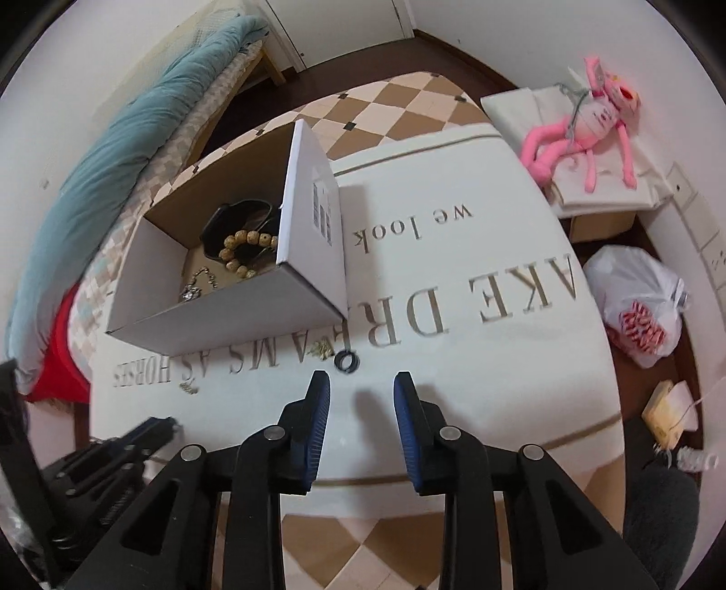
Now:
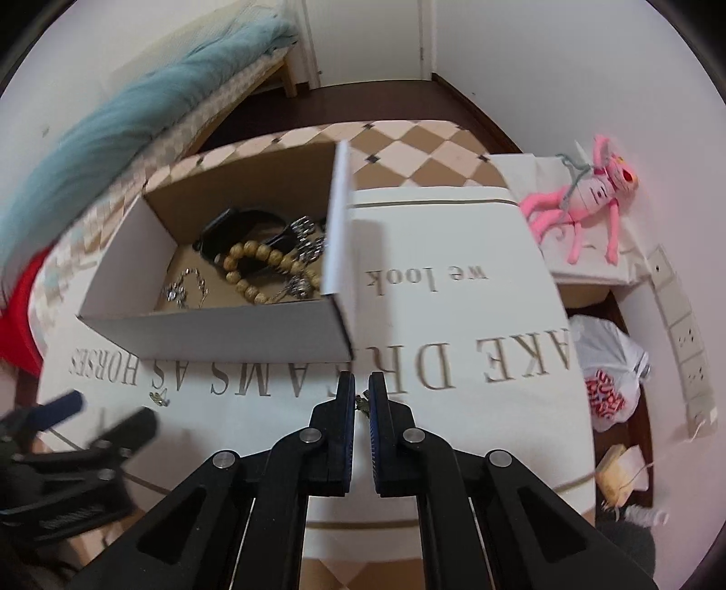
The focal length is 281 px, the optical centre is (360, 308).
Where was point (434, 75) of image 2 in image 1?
[415, 31]
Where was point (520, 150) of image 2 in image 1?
[516, 86]
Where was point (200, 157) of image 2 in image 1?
[196, 165]
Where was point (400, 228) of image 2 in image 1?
[382, 184]
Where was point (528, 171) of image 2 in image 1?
[527, 106]
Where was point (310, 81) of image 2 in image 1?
[294, 65]
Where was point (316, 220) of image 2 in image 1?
hidden
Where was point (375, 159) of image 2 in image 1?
[353, 125]
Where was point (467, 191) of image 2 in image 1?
[445, 134]
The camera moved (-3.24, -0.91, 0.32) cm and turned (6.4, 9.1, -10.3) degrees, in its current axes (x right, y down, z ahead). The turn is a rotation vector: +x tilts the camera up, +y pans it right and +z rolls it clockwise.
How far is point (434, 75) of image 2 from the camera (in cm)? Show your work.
In image 1: (415, 31)
Lens distortion: too large to triangulate
Depth by eye ≈ 153.9 cm
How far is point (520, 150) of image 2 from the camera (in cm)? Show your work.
In image 1: (516, 86)
Lens distortion: too large to triangulate
Depth by eye ≈ 87.9 cm
